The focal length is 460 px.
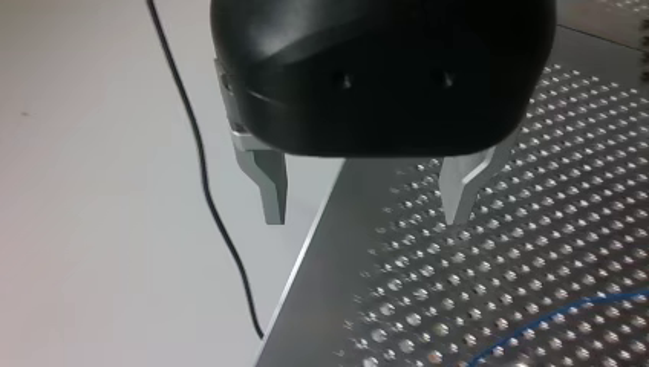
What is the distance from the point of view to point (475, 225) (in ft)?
1.238

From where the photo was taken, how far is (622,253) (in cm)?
37.8

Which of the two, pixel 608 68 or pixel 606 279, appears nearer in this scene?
pixel 606 279

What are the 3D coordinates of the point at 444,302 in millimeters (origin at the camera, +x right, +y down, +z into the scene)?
(85, 77, 344)

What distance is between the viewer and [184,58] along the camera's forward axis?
1.645 ft

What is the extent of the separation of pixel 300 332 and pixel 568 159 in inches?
11.24

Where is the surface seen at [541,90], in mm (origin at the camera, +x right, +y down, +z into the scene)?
(209, -106, 462)

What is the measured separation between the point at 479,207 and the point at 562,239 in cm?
6.9

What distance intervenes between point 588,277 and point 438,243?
0.119 meters

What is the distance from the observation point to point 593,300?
1.160 feet

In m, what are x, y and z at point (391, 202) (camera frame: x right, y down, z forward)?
(0.050, 0.004, 0.382)

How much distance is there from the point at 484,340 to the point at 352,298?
3.82 inches

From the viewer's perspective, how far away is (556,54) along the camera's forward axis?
0.492 m

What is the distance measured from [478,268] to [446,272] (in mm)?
26

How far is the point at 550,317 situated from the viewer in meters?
0.344

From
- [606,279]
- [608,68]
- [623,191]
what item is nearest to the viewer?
[606,279]

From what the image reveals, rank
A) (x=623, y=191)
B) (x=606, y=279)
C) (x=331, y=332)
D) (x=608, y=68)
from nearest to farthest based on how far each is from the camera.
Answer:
(x=331, y=332)
(x=606, y=279)
(x=623, y=191)
(x=608, y=68)

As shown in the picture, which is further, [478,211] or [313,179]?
[313,179]

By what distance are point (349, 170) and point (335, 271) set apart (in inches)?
3.64

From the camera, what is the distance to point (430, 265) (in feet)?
1.170

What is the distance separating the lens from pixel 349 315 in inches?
13.04

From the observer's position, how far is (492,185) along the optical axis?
15.69 inches

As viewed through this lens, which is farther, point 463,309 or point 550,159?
point 550,159
